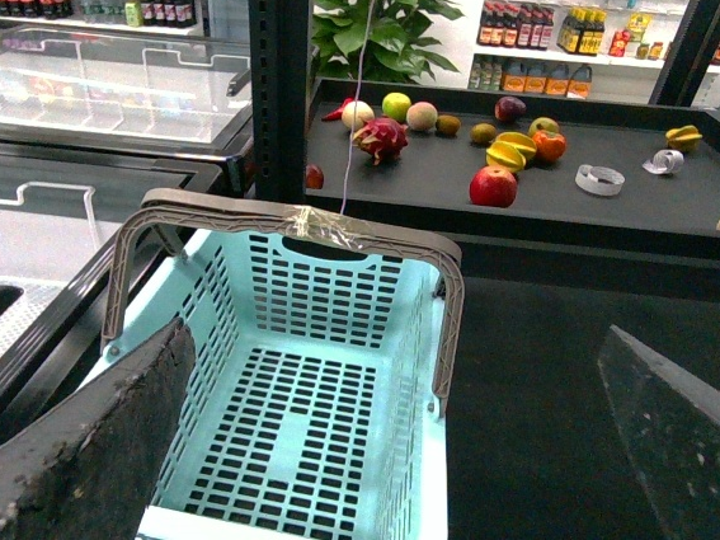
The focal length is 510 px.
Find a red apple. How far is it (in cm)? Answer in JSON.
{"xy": [493, 187], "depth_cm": 104.2}
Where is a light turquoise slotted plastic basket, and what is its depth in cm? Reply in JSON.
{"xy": [310, 437], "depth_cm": 58.3}
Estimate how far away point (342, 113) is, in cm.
145.2
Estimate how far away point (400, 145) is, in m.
1.224
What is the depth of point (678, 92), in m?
1.786
